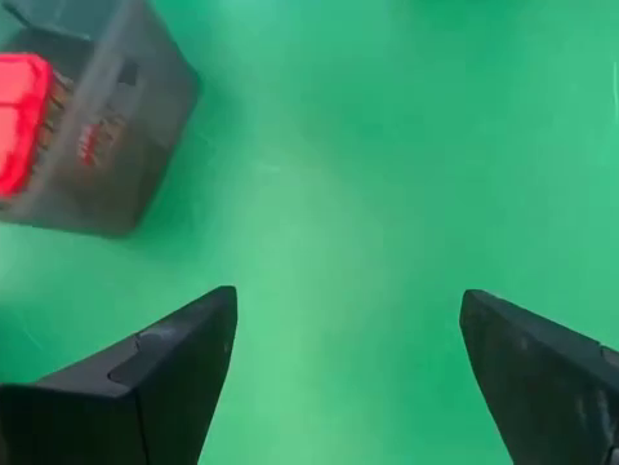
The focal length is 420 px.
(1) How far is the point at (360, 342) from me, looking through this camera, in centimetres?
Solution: Roughly 20.8 centimetres
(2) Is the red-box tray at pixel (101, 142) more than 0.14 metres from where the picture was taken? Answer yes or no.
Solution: Yes
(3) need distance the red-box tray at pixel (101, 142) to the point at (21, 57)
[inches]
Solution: Roughly 1.9 inches
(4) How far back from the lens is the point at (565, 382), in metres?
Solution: Roughly 0.067 metres
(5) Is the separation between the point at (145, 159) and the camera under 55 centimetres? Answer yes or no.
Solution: Yes
